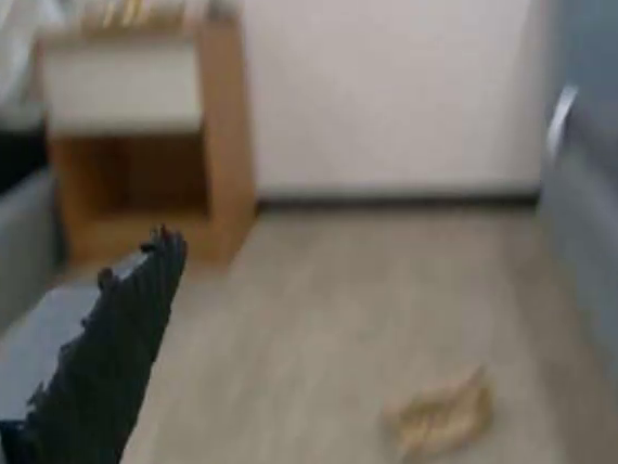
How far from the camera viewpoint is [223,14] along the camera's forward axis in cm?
141.6

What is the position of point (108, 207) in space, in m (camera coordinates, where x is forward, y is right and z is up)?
(1.468, -0.532, 0.048)

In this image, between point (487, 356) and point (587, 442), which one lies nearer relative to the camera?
point (587, 442)

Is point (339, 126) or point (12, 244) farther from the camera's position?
point (339, 126)

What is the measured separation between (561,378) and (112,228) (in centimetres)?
106.7

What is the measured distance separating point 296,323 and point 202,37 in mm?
523

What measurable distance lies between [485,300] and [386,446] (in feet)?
1.396

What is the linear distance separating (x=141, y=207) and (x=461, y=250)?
0.879 metres

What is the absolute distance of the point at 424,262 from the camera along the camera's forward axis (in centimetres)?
125.4

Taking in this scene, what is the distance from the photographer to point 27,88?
128.8 centimetres

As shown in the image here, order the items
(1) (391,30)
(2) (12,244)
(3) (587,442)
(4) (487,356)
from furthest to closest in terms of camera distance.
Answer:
(1) (391,30), (2) (12,244), (4) (487,356), (3) (587,442)

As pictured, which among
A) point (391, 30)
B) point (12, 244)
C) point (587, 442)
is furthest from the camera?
point (391, 30)

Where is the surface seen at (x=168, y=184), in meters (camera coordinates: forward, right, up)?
(1.525, -0.390, 0.098)

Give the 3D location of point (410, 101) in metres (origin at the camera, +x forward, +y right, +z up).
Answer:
(1.440, 0.283, 0.270)

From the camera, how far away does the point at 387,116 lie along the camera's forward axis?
1461mm

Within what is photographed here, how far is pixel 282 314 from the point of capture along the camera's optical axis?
1.117 meters

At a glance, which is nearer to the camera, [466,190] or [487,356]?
[487,356]

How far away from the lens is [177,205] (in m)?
1.494

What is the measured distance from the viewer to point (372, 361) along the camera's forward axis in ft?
3.129

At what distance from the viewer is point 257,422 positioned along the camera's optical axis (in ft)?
2.789

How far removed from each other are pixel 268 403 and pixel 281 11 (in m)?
0.875

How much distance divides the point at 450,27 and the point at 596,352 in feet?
2.475

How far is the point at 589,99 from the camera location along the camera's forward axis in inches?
39.90
